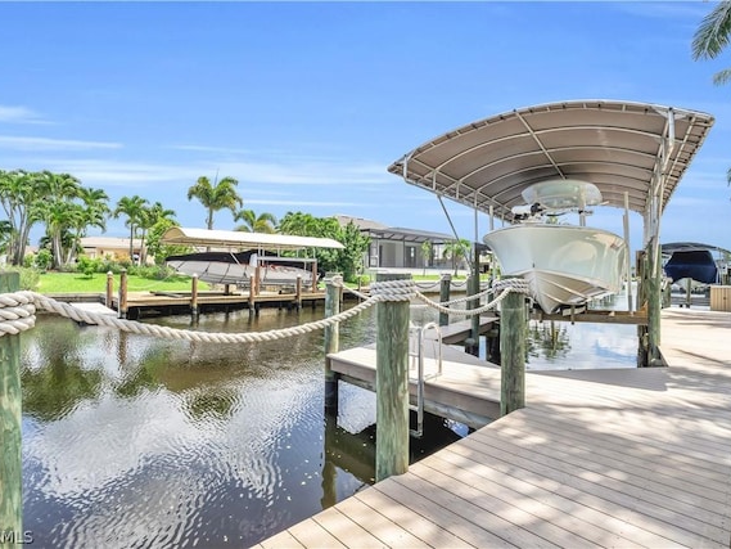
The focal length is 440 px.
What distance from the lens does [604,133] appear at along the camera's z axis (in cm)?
693

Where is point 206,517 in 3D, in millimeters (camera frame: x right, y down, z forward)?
(-1573, 2392, 4269)

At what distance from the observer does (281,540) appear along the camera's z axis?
244cm

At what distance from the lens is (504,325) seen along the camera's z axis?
429cm

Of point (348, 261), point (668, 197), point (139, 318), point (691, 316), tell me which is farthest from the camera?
point (348, 261)

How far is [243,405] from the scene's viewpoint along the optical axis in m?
7.49

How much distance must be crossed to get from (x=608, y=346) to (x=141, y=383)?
1295 centimetres

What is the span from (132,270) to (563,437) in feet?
106

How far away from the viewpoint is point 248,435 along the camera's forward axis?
6216 millimetres

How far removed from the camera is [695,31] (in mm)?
12999

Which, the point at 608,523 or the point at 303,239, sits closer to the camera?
the point at 608,523

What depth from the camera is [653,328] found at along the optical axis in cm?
780

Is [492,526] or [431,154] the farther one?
[431,154]

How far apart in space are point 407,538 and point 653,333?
23.6 feet

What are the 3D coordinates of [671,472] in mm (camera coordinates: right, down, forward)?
(2168, 1405, 3173)

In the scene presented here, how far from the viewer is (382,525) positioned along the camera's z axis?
2.55m

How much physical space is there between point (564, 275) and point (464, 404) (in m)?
3.51

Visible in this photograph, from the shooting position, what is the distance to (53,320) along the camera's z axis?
15.6m

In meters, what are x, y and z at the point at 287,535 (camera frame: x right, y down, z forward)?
(-0.45, 1.49, 2.48)

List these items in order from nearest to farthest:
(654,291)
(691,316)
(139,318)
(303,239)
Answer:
(654,291)
(691,316)
(139,318)
(303,239)

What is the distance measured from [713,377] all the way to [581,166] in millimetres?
4295

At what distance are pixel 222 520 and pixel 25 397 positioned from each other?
222 inches

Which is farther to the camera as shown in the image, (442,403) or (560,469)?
(442,403)
